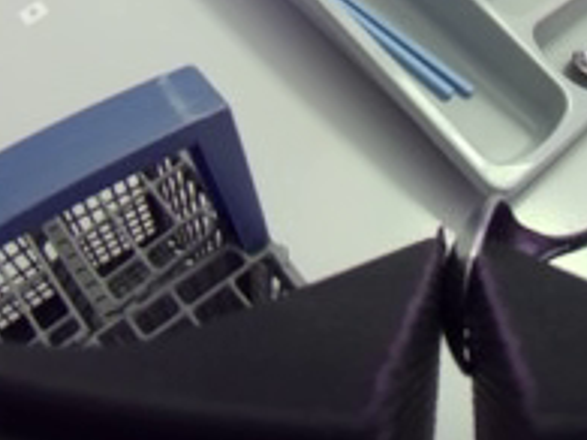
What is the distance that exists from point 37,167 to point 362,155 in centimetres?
27.2

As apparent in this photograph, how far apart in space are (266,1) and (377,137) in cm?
12.7

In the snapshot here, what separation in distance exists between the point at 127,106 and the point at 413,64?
294 mm

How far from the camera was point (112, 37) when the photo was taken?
0.426 m

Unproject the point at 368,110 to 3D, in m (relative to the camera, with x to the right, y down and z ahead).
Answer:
(0.045, -0.066, 0.405)

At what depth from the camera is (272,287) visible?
0.234 metres

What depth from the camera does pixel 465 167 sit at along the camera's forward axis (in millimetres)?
355

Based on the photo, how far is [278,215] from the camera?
0.374 m

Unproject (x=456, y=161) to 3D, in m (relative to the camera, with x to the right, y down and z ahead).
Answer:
(0.087, -0.031, 0.358)

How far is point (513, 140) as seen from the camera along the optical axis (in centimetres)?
39.6

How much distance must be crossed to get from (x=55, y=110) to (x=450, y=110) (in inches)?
9.58

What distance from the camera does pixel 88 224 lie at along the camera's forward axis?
9.60 inches

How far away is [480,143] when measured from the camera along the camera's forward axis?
39.5 cm

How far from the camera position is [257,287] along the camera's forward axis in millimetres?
230

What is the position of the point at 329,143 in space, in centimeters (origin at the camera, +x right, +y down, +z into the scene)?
(2.1, -4.4, 39.5)

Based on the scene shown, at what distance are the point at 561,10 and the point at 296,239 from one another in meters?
0.227

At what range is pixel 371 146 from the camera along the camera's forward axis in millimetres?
394

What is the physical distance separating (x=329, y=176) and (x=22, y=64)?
0.212 meters
